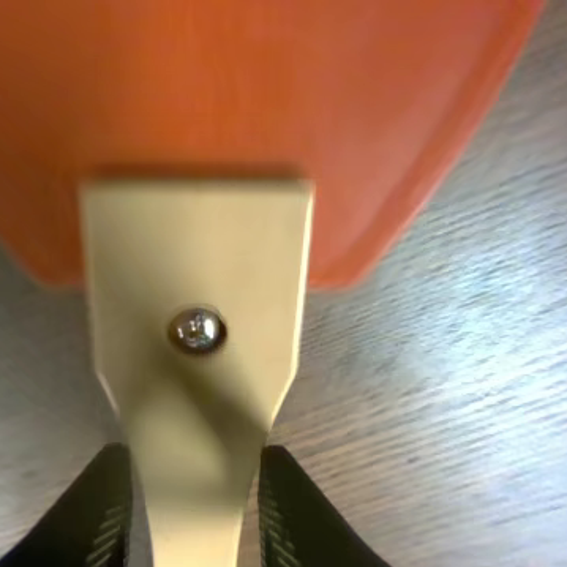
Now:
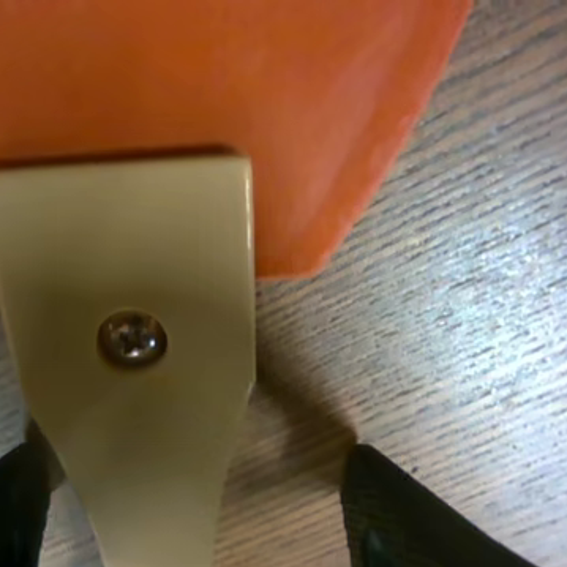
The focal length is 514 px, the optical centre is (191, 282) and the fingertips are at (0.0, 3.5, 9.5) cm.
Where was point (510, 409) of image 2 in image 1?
[503, 413]
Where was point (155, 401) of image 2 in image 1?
[210, 384]
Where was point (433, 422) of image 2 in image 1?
[433, 419]
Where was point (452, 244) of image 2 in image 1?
[463, 270]
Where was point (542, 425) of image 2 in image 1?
[530, 428]
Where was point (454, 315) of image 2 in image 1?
[460, 330]
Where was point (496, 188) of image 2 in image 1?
[505, 227]
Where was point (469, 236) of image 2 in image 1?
[479, 265]
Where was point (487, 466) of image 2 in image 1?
[476, 461]
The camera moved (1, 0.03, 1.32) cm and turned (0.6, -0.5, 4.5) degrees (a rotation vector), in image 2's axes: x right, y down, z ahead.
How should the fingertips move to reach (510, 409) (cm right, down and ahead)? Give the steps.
In image 1: (503, 413)
Lens distortion: small
Corrected for the turn = (503, 413) rotated by (-0.6, 0.5, -4.5) degrees = (520, 394)
Parallax in y = 394 - 409 = -15 px
Pixels from centre = 394 - 282 = 112 px
Depth = (focal length × move down - pixels from centre × move ahead) / parallax = (514 × 0.03 - 112 × 1.32) / (-15) = (15.42 - 147.84) / (-15) = -132.42 / (-15) = 8.8 cm
Right of the camera = (x - centre x) × depth / focal length = (510 - 191) × 8.8 / 514 = 5.5 cm
Down from the camera = (y - centre y) × depth / focal length = (409 - 282) × 8.8 / 514 = 2.2 cm
From the fingertips = (right, down, depth) - fingertips = (5.5, 2.2, 8.8) - (0.0, 3.5, 9.5) = (5.5, -1.3, -0.7) cm
Between the fingers? no
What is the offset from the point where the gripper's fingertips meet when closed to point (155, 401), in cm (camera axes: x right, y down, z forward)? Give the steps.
In image 1: (210, 384)
Lens distortion: small
Corrected for the turn = (210, 384) rotated by (-0.6, 0.5, -4.5) degrees = (223, 388)
Parallax in x = 223 - 155 = 68 px
Pixels from centre = 223 - 191 = 32 px
Depth = (focal length × move right - pixels from centre × move ahead) / parallax = (514 × 1 - 32 × 1.32) / 68 = (514 - 42.24) / 68 = 471.76 / 68 = 6.9 cm
Right of the camera = (x - centre x) × depth / focal length = (155 - 191) × 6.9 / 514 = -0.5 cm
Down from the camera = (y - centre y) × depth / focal length = (401 - 282) × 6.9 / 514 = 1.6 cm
From the fingertips = (right, down, depth) - fingertips = (-0.5, 1.6, 6.9) - (0.0, 3.5, 9.5) = (-0.5, -1.9, -2.6) cm
Between the fingers? no
